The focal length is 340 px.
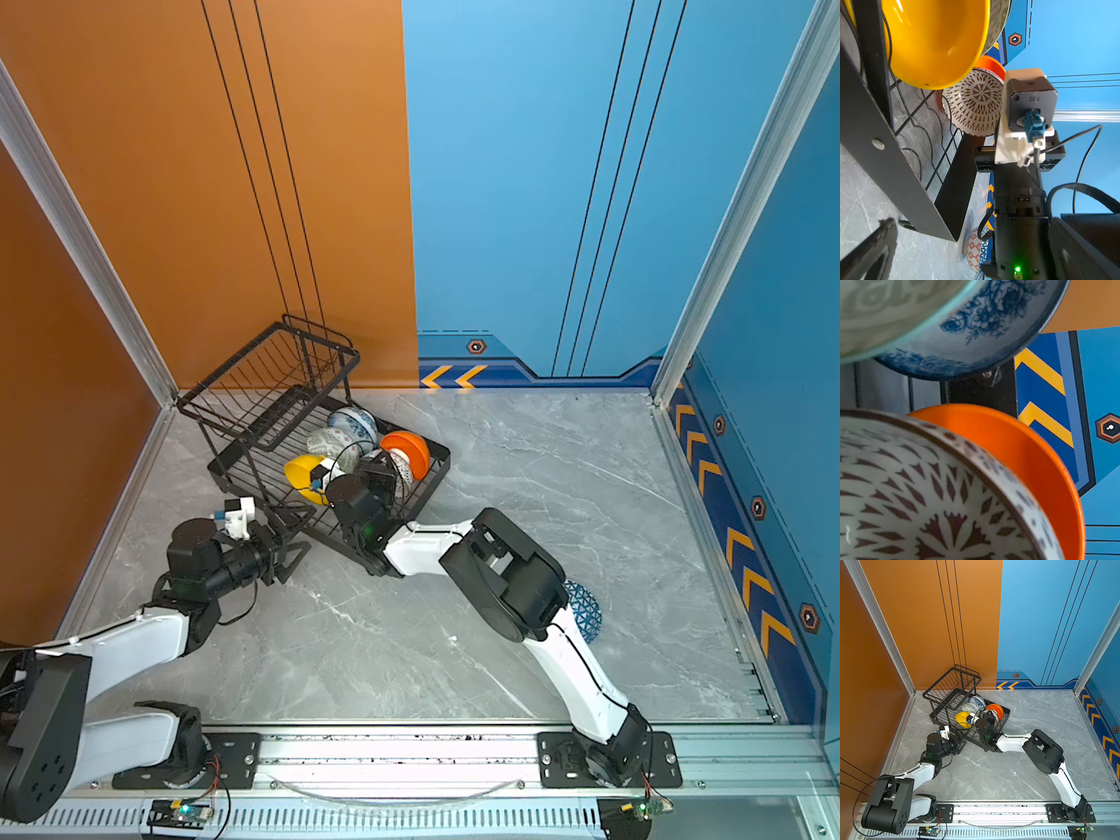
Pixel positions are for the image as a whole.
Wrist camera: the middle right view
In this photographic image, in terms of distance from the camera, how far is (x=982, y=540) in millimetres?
129

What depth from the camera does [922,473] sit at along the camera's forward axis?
130 millimetres

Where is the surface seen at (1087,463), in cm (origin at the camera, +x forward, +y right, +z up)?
(48.1, 15.9, -6.0)

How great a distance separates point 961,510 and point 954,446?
0.157ft

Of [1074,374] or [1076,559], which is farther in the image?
[1074,374]

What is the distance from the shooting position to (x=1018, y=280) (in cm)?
16.3

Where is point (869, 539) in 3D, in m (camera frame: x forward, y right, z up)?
(0.141, -0.037, -0.040)

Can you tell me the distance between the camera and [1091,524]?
1.800 ft

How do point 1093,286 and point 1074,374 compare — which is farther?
point 1074,374

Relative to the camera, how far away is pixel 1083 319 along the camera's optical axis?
368mm

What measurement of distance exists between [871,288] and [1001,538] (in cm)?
9.3

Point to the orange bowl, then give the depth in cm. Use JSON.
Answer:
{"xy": [1039, 468], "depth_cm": 15.4}

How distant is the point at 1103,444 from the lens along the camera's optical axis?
1.487 ft

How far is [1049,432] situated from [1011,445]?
327mm

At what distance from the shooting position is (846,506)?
0.445 ft

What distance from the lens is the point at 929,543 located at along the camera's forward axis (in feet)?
0.459
